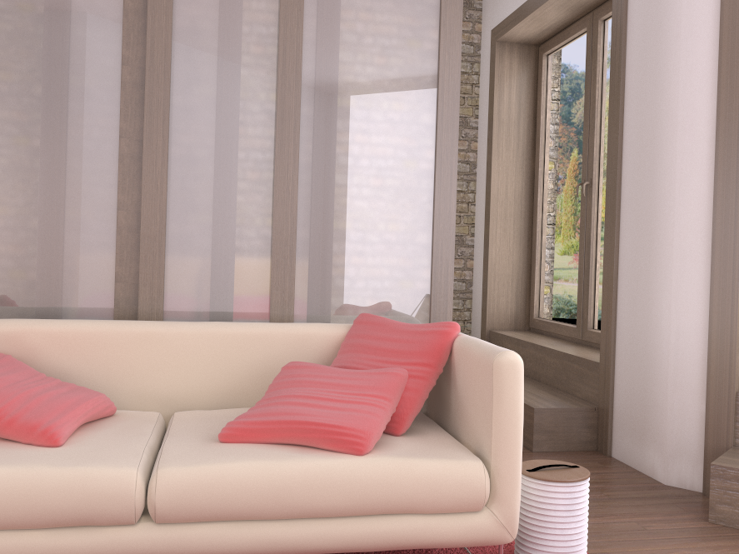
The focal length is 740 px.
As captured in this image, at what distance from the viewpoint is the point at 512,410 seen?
87.5 inches

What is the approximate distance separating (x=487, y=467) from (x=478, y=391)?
0.79ft

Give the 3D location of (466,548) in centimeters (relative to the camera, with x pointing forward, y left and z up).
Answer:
(259, -34, -95)

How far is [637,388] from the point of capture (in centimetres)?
373

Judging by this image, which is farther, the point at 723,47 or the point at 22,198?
the point at 723,47

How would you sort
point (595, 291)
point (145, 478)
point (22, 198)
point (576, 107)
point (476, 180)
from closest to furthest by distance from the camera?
point (145, 478)
point (22, 198)
point (595, 291)
point (576, 107)
point (476, 180)

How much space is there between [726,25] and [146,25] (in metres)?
2.54

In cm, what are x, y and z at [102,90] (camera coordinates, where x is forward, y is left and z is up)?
(306, 111, 77)

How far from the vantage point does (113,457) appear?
83.2 inches

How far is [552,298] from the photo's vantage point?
5.49m

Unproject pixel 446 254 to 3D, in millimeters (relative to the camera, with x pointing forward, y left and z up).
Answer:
(3252, -342, 99)

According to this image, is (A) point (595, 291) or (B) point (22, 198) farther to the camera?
(A) point (595, 291)

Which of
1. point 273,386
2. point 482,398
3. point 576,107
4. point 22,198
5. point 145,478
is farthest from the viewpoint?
point 576,107

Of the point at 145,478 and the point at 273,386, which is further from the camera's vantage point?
the point at 273,386

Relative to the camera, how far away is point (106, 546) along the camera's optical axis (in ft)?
6.60

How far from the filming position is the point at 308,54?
3120 mm

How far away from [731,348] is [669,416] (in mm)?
439

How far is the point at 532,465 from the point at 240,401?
1117mm

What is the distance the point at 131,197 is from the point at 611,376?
2595mm

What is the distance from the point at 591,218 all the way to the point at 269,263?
260cm

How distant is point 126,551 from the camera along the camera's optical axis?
2.02 meters

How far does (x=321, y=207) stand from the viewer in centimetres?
315

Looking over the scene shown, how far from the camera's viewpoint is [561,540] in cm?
236
